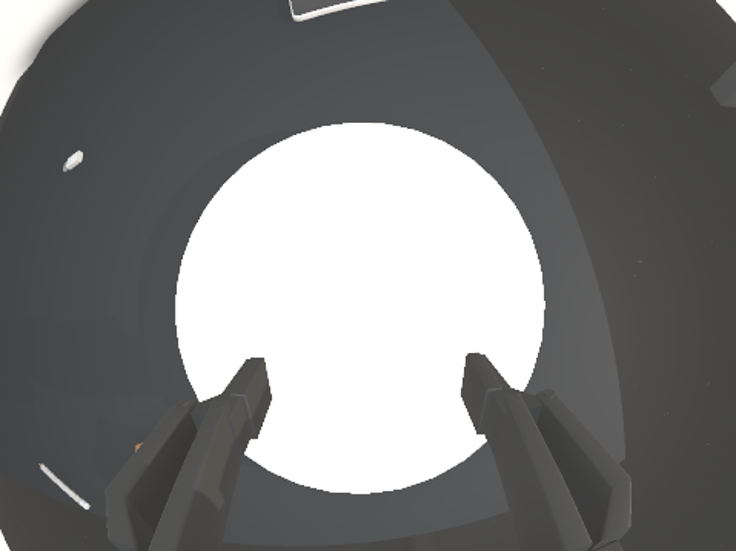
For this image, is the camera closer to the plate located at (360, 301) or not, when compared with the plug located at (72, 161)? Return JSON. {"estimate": true}
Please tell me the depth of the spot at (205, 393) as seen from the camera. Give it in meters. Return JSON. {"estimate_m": 0.18}
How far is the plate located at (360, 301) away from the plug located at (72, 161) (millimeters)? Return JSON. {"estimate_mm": 401}
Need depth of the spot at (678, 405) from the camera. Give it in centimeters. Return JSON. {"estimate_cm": 68}
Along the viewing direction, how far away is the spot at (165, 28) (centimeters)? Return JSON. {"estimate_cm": 30}
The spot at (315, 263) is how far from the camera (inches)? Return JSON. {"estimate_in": 8}
